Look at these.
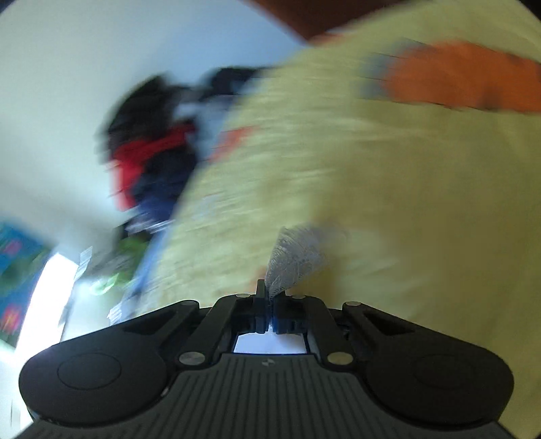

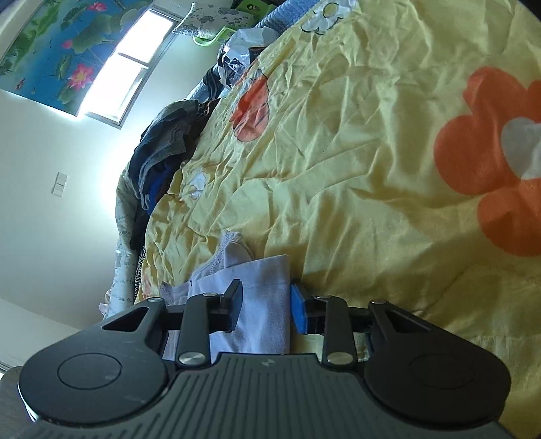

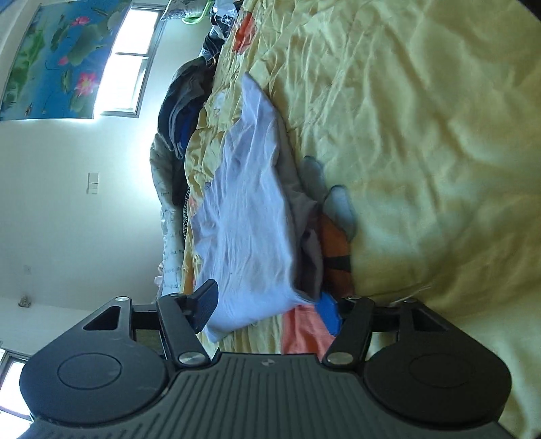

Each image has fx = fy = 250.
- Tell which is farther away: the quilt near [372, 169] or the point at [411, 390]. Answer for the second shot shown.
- Farther: the quilt near [372, 169]
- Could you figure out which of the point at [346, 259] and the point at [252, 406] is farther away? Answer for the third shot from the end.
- Farther: the point at [346, 259]
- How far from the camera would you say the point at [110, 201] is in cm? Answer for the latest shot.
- Roughly 179.6 cm from the viewpoint.
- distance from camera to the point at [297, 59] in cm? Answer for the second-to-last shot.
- Somewhere near 25.5 cm.
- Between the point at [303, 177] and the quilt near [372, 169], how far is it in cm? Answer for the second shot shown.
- It comes to 5.8 cm.
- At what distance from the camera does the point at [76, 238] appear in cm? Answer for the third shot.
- About 171.5 cm from the camera.
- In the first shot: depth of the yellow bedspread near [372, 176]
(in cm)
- I'd say 19.7 cm.
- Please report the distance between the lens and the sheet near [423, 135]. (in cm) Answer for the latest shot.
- I'd estimate 9.2 cm.
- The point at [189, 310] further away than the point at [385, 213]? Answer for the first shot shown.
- no
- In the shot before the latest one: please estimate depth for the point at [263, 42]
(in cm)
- The camera is 41.9 cm from the point at [263, 42].
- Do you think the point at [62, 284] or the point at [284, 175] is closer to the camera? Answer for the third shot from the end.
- The point at [284, 175] is closer.
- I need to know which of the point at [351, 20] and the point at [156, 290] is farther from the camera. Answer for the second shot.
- The more distant is the point at [156, 290].
